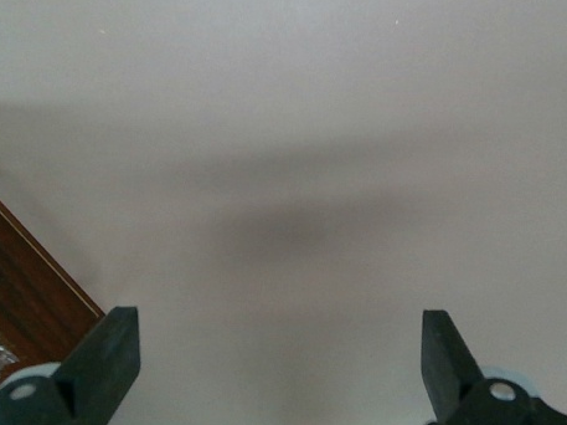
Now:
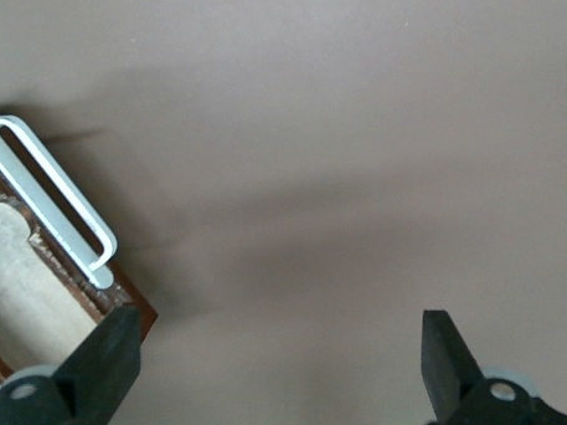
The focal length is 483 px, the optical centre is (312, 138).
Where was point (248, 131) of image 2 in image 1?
[225, 130]
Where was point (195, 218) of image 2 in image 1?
[168, 219]
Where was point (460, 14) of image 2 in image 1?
[455, 12]
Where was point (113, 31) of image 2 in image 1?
[80, 20]
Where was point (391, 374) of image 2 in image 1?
[369, 380]
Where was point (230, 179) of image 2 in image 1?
[205, 180]
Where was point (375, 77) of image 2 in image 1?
[361, 78]
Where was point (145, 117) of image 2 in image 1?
[115, 113]
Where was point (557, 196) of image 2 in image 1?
[548, 207]
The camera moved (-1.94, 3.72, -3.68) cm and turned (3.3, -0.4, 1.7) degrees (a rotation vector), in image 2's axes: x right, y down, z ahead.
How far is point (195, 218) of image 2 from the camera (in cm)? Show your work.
Match in image 1: (168, 219)
Lens distortion: small
With the camera's turn undone = (168, 219) rotated by (-3.3, 0.4, -1.7) degrees = (173, 252)
Parallax in y = 252 - 218 = 34 px
Pixels from centre = 252 - 138 = 114 px
Depth = (focal length · move down - pixels from centre · move ahead) / parallax = (483 · 3.72 - 114 · (-3.68)) / 34 = (1796.76 - (-419.52)) / 34 = 2216.28 / 34 = 65.2 cm
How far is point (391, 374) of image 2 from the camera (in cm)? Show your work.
Match in image 1: (369, 380)
Lens distortion: small
With the camera's turn undone = (369, 380) rotated by (-3.3, 0.4, -1.7) degrees = (382, 414)
Parallax in y = 414 - 374 = 40 px
Pixels from centre = 414 - 138 = 276 px
Depth = (focal length · move down - pixels from centre · move ahead) / parallax = (483 · 3.72 - 276 · (-3.68)) / 40 = (1796.76 - (-1015.68)) / 40 = 2812.44 / 40 = 70.3 cm
